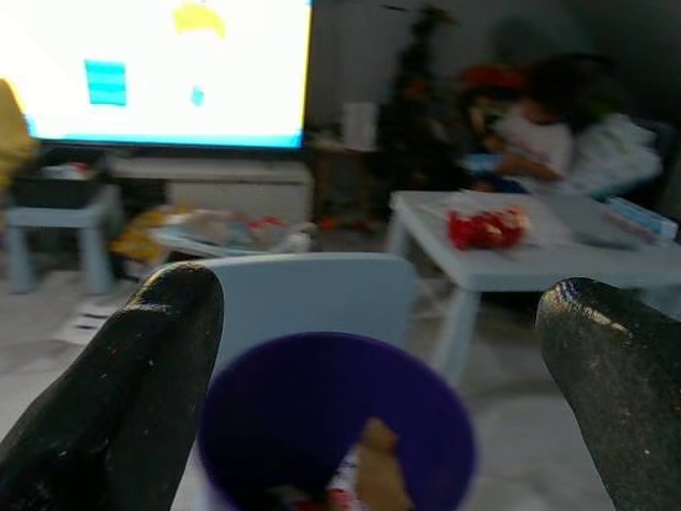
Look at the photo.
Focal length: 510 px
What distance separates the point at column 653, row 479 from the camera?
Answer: 6.8 cm
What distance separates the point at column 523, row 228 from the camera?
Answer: 114.8 cm
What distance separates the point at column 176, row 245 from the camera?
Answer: 123.7 cm
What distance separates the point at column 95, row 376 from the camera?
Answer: 6.4 cm
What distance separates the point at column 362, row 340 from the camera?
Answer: 59.5 cm
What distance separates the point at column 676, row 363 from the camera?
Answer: 6.8 cm
